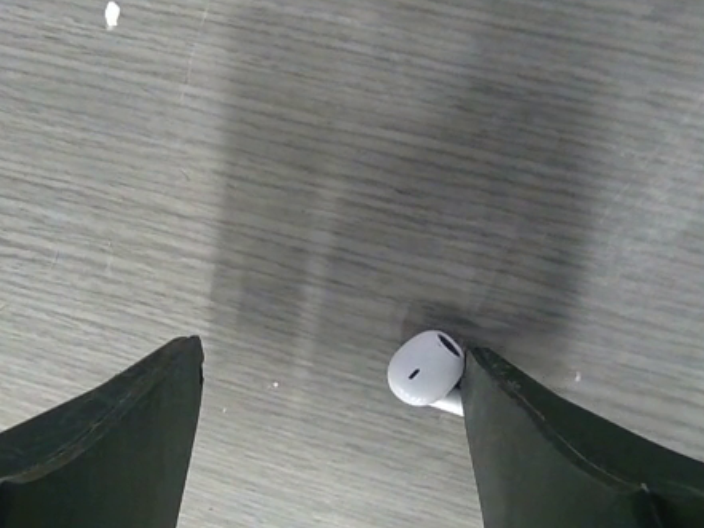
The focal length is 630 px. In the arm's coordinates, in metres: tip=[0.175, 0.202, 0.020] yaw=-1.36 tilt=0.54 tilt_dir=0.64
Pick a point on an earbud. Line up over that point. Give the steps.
Earbud: at (425, 369)
Spot straight below the gripper: (337, 348)
Offset right in the picture ≈ 0.023 m
Offset up in the picture ≈ 0.002 m
Picture right, in the arm's axes = (cos(yaw), sin(yaw)) = (cos(-1.36), sin(-1.36)) = (0.209, -0.978)
Picture up, in the arm's axes = (-sin(yaw), cos(yaw)) = (0.978, 0.209)
Move = offset right · picture right + offset up · picture up = 0.023 · (0.209, -0.978) + 0.002 · (0.978, 0.209) = (0.007, -0.022) m
New position = tip + move = (0.175, 0.202) + (0.007, -0.022) = (0.182, 0.180) m
Distance to move = √(0.007² + (-0.022)²) = 0.023 m
Already lined up (within 0.02 m)? 0.023 ≥ 0.02, so no
